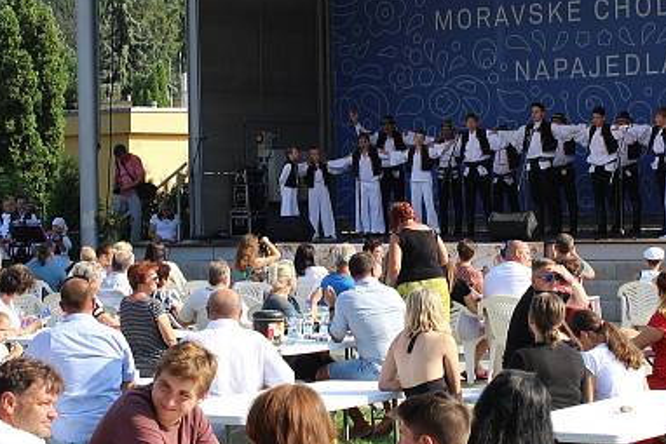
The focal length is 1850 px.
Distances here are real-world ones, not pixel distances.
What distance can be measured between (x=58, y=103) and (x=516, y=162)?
1630 cm

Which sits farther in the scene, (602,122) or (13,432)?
(602,122)

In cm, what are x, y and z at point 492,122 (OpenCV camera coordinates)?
(195, -121, 2258)

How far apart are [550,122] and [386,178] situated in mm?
2050

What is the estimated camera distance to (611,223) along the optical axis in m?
20.0

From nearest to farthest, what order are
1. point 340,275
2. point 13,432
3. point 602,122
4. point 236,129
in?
point 13,432, point 340,275, point 602,122, point 236,129

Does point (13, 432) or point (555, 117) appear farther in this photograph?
point (555, 117)

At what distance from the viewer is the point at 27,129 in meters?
34.2

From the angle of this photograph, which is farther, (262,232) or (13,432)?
(262,232)

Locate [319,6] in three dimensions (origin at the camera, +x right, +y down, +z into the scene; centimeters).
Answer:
(-17, -281, 2413)

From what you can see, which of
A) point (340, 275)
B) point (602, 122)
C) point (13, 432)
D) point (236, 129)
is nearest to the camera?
point (13, 432)

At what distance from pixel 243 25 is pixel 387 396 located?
50.4 ft

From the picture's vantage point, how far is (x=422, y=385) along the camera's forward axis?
809 centimetres

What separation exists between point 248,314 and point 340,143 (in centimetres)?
1176

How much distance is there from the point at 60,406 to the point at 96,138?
12.8 m

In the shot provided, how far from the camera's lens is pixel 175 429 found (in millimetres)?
5530

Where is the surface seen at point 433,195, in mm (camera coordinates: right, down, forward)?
(1114, -290, 20584)

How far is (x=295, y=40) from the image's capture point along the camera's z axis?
78.3 ft

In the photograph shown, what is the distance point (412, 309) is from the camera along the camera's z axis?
8146 millimetres

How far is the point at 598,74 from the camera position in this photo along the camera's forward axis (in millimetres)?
21809

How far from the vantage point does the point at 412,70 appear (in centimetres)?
2323

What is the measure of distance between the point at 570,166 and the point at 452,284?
22.6 feet

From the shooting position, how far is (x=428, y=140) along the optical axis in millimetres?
21624
